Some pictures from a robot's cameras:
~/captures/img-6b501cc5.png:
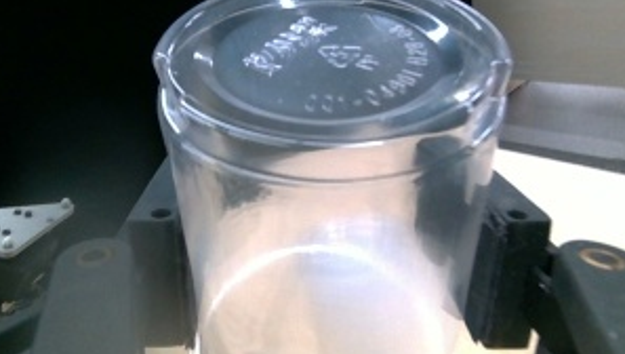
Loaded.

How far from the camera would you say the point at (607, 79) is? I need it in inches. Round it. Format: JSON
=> {"value_in": 60}
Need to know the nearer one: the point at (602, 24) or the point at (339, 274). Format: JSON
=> {"value": "point at (339, 274)"}
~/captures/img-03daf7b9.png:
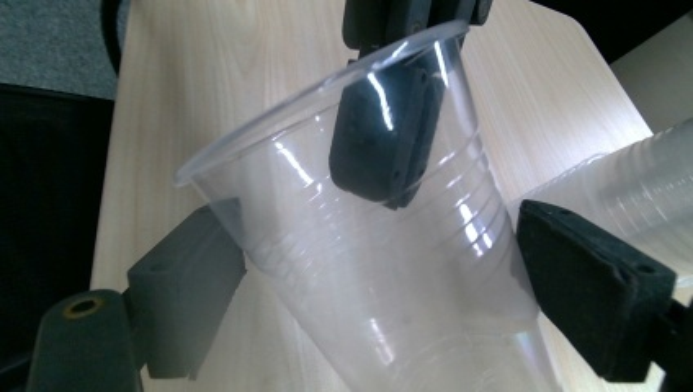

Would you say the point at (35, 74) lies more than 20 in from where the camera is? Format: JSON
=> {"value": true}
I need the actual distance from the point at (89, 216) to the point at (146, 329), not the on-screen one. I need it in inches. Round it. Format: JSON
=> {"value_in": 8}
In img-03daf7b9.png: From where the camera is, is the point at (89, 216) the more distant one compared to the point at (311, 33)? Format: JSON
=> {"value": false}
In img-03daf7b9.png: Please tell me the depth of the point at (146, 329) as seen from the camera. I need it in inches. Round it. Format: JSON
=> {"value_in": 3}
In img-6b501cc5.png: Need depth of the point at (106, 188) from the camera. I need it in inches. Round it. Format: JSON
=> {"value_in": 47}
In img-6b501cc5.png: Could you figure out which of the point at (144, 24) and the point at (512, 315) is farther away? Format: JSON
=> {"value": "point at (144, 24)"}
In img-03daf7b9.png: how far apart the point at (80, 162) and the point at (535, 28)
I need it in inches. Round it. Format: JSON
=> {"value_in": 21}
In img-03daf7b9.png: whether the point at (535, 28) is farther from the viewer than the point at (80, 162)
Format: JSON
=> {"value": true}
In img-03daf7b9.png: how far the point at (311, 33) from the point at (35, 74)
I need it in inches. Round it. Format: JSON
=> {"value_in": 34}
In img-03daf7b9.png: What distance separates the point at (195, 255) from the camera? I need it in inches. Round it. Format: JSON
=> {"value_in": 3}
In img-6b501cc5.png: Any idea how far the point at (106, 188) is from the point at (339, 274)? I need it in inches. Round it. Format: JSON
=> {"value_in": 49}
